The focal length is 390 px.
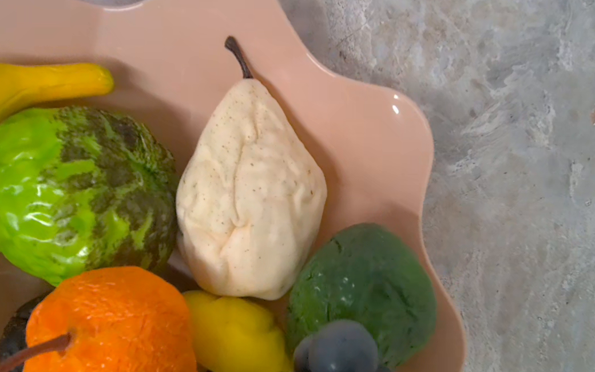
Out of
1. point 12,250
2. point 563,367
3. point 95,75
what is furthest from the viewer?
point 563,367

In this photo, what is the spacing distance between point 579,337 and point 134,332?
0.856 ft

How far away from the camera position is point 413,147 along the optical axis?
0.541ft

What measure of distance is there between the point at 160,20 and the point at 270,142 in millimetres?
70

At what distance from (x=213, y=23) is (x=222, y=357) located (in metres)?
0.133

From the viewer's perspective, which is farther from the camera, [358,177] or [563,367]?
[563,367]

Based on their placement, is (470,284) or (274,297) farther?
(470,284)

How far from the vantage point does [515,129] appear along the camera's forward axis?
241mm

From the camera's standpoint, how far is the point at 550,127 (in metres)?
0.243

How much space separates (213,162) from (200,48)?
2.24 inches

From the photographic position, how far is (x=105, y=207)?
153 millimetres

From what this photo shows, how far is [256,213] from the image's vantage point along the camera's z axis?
6.29 inches

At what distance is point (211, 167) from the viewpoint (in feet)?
0.527

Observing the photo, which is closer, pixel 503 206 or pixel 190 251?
pixel 190 251

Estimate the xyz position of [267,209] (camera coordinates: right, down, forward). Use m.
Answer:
(-0.012, 0.010, 0.161)

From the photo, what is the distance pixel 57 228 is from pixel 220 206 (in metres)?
0.057

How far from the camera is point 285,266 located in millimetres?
164

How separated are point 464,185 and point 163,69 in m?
0.181

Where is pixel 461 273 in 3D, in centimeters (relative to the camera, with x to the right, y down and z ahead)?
(10.2, 5.2, 22.9)

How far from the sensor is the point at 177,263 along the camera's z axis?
0.612 ft

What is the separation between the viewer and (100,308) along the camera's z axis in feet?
0.422

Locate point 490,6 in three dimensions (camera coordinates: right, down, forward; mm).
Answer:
(126, -108, 248)

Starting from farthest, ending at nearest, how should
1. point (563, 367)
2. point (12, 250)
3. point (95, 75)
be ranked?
point (563, 367) > point (95, 75) > point (12, 250)
